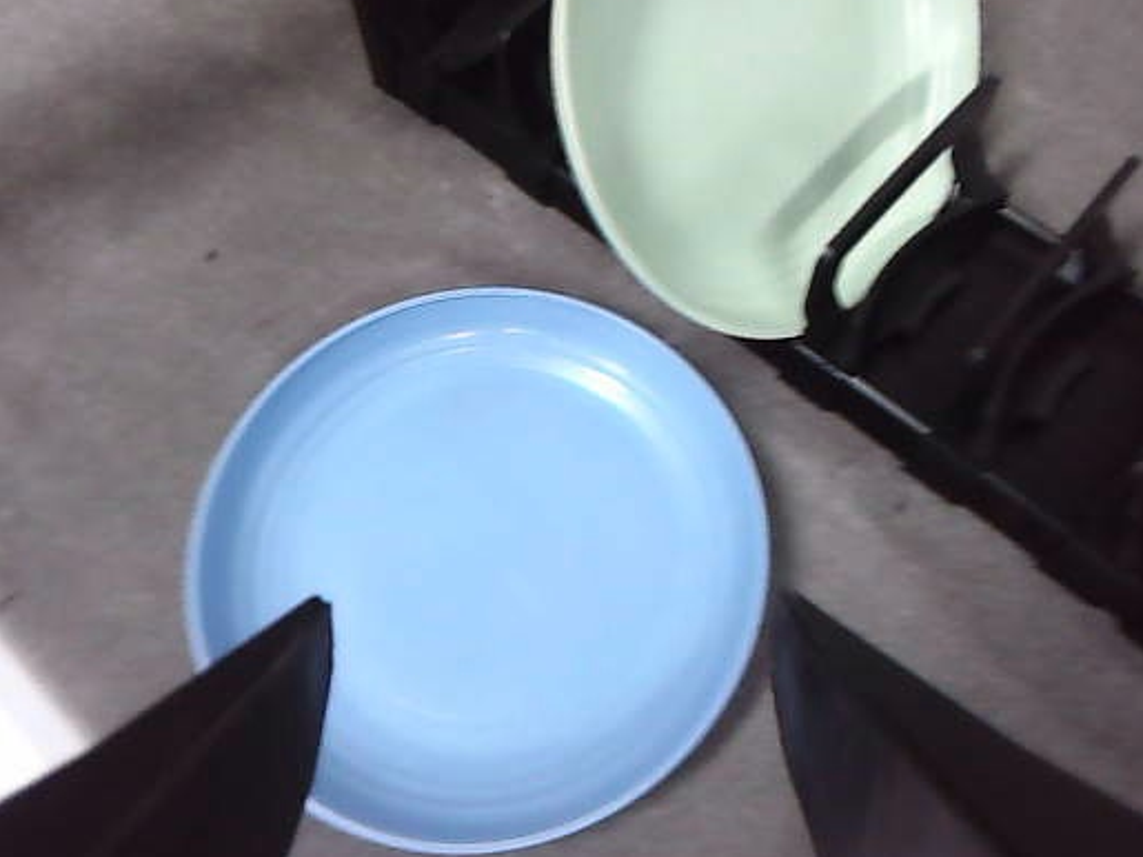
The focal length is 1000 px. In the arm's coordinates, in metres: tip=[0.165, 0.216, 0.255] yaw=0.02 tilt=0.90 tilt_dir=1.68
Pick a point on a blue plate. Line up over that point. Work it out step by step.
Blue plate: at (480, 558)
Where the gripper would land: (619, 839)
Offset right in the picture ~ -0.047 m
Offset up in the picture ~ 0.091 m
Picture right, in the arm's axes = (cos(yaw), sin(yaw)) = (cos(0.02), sin(0.02)) = (1.000, 0.020)
Picture up, in the arm's axes = (-sin(yaw), cos(yaw)) = (-0.020, 1.000)
Move = offset right * picture right + offset up * picture up = -0.047 * (1.000, 0.020) + 0.091 * (-0.020, 1.000) = (-0.049, 0.090) m
Goal = tip + move = (0.165, 0.216) + (-0.049, 0.090) = (0.116, 0.306) m
Length of the move = sqrt((-0.049)**2 + 0.090**2) = 0.102 m
Already lined up (within 0.02 m)? 0.102 >= 0.02, so no
